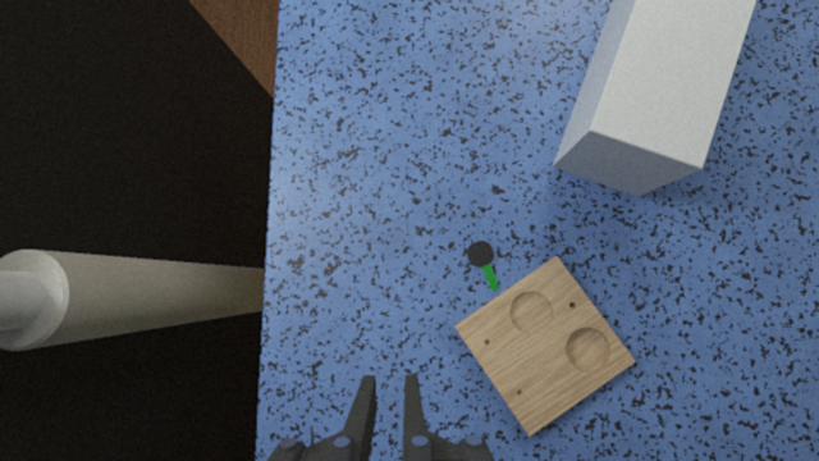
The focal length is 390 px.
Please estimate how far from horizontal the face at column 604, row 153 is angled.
approx. 90 deg
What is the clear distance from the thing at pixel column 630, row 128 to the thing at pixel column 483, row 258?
approx. 3.6 in
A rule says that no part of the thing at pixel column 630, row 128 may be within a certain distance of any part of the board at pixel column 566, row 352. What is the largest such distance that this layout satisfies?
approx. 3.0 in
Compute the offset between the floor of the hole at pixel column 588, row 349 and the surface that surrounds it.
approx. 0.3 in
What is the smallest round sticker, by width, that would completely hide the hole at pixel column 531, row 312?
approx. 1.4 in
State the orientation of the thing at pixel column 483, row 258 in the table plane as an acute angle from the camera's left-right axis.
approx. 69 deg
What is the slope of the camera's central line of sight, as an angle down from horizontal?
approx. 82 deg
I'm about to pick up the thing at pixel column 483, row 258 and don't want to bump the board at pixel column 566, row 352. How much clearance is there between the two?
approx. 0.2 in
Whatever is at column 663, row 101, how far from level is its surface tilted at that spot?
approx. 0 deg
